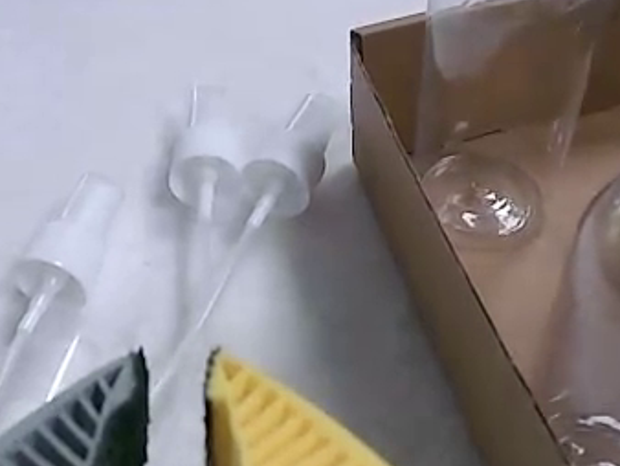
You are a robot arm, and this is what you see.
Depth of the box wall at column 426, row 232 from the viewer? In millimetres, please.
212 millimetres
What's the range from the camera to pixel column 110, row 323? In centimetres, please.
24.0 centimetres
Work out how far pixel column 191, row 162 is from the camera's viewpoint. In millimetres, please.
262 millimetres
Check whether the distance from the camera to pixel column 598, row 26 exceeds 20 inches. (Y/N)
N
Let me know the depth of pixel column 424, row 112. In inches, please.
9.7 inches
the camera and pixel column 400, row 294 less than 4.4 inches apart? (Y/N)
N
